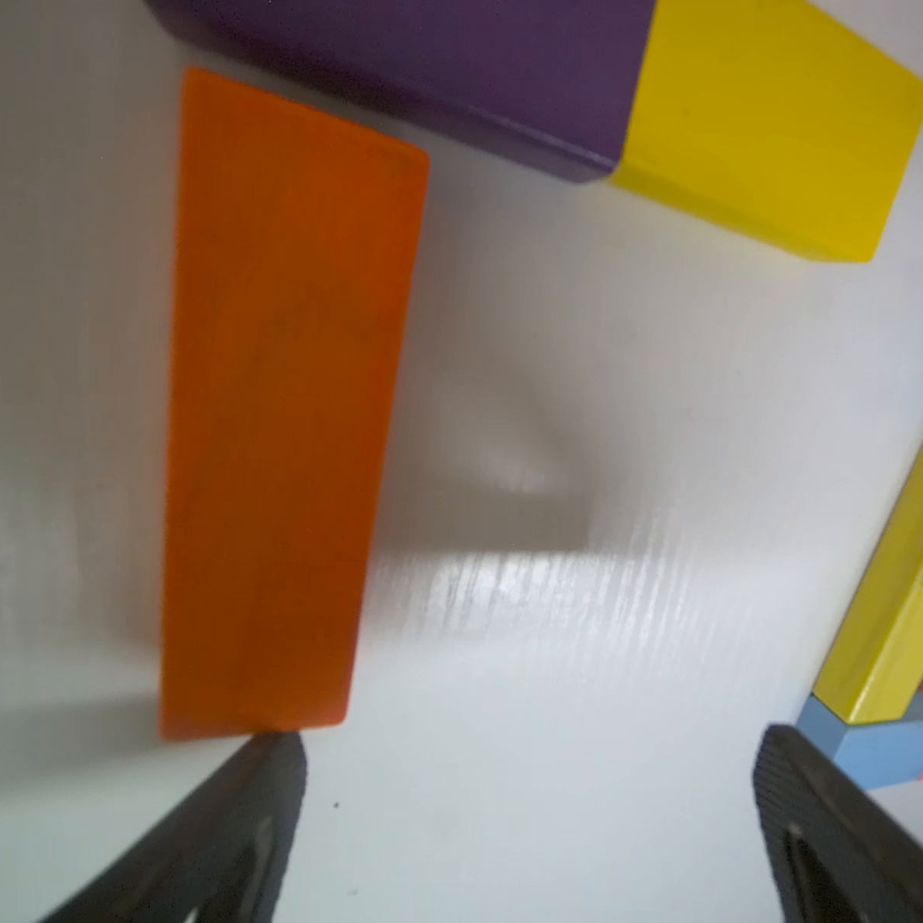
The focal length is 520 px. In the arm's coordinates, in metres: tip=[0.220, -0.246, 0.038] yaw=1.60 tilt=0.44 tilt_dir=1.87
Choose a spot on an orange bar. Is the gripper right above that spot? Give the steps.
Orange bar: at (281, 399)
Spot straight below the gripper: (485, 661)
Offset right in the image: about -0.032 m
Offset up in the image: about 0.062 m
Image right, in the arm's axes = (cos(yaw), sin(yaw)) = (cos(1.60), sin(1.60)) = (-0.029, 1.000)
Image up, in the arm's axes = (-sin(yaw), cos(yaw)) = (-1.000, -0.029)
Move = offset right * image right + offset up * image up = -0.032 * (-0.029, 1.000) + 0.062 * (-1.000, -0.029) = (-0.061, -0.034) m
New position = tip + move = (0.220, -0.246) + (-0.061, -0.034) = (0.159, -0.280) m
Length of the move = sqrt((-0.061)^2 + (-0.034)^2) = 0.070 m
Lined up (within 0.02 m)? 0.070 >= 0.02, so no
